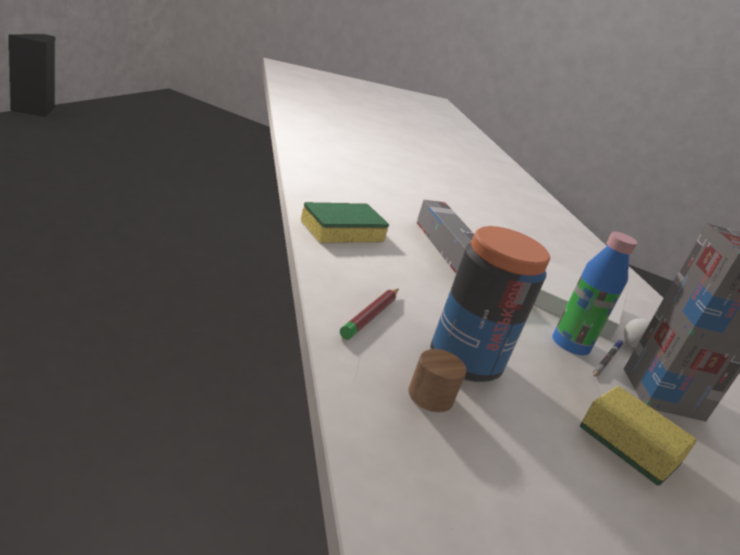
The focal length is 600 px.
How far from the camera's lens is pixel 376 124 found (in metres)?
1.465

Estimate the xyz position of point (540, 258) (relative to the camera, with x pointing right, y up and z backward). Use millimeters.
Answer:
(164, 18, -583)

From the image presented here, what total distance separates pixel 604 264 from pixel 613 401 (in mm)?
168

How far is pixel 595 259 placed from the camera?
2.323 ft

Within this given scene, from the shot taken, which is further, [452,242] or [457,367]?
[452,242]

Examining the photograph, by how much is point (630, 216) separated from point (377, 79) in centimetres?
165.6

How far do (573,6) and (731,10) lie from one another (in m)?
0.716

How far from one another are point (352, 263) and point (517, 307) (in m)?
0.275

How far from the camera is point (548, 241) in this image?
1061 millimetres

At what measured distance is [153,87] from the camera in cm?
403.0

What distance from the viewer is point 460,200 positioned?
1135 mm

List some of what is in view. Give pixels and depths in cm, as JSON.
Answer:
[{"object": "pen", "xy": [608, 358], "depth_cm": 73.7}, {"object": "cylinder", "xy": [437, 380], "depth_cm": 56.0}]

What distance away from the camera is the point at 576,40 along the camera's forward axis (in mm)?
3147

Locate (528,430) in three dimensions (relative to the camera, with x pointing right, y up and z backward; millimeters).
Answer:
(155, -149, -590)

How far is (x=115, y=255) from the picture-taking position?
7.169 ft

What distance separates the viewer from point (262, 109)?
156.41 inches

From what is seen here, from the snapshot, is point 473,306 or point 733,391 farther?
point 733,391
